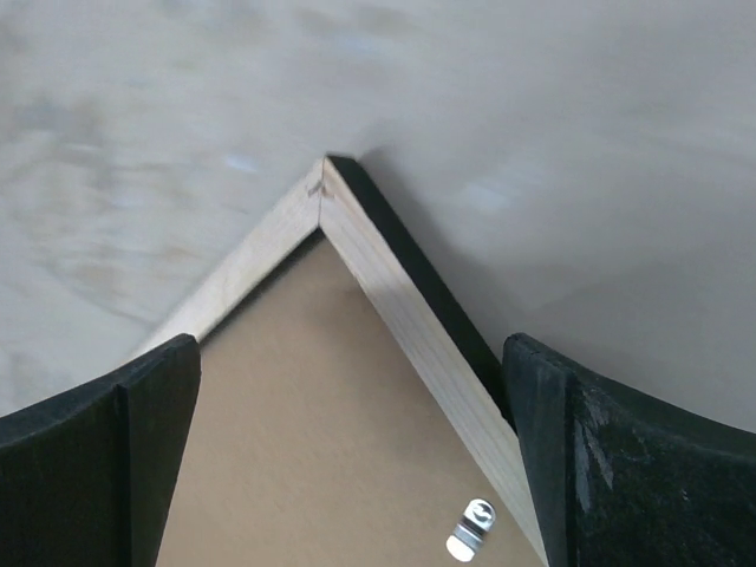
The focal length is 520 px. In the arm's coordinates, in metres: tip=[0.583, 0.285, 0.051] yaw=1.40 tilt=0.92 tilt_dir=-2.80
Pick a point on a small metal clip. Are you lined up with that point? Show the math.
Small metal clip: pixel (466, 540)
Where the gripper would land if it went straight down: (381, 333)
Error right in the image: about 0.026 m
Error up in the image: about -0.069 m
Image right, in the arm's axes = (cos(yaw), sin(yaw)) = (cos(1.40), sin(1.40)) = (0.170, 0.985)
Image up, in the arm's axes = (-sin(yaw), cos(yaw)) = (-0.985, 0.170)
Move = error right * image right + error up * image up = 0.026 * (0.170, 0.985) + (-0.069) * (-0.985, 0.170) = (0.072, 0.014) m
Target = tip + move = (0.583, 0.285) + (0.072, 0.014) = (0.655, 0.299) m
Distance to move = sqrt(0.072^2 + 0.014^2) = 0.073 m
Lined up (within 0.02 m)? 0.073 >= 0.02, so no
